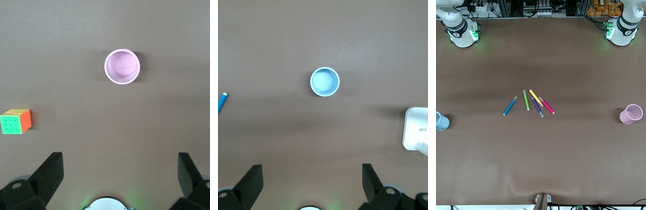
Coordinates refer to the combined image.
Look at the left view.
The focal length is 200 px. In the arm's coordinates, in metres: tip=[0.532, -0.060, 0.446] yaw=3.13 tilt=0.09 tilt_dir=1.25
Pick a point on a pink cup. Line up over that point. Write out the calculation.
Pink cup: at (122, 66)
Where the gripper would land: (133, 85)
Error right in the picture ~ -0.032 m
Error up in the picture ~ 0.061 m
Picture right, in the arm's axes = (cos(yaw), sin(yaw)) = (cos(3.13), sin(3.13)) = (-1.000, 0.012)
Picture up, in the arm's axes = (-sin(yaw), cos(yaw)) = (-0.012, -1.000)
Move = error right * picture right + error up * picture up = -0.032 * (-1.000, 0.012) + 0.061 * (-0.012, -1.000) = (0.031, -0.061) m
Target = tip + move = (0.532, -0.060) + (0.031, -0.061) = (0.563, -0.121) m
Length of the move = sqrt(0.031**2 + (-0.061)**2) = 0.068 m
Lined up before moving (within 0.02 m)? 0.068 >= 0.02, so no
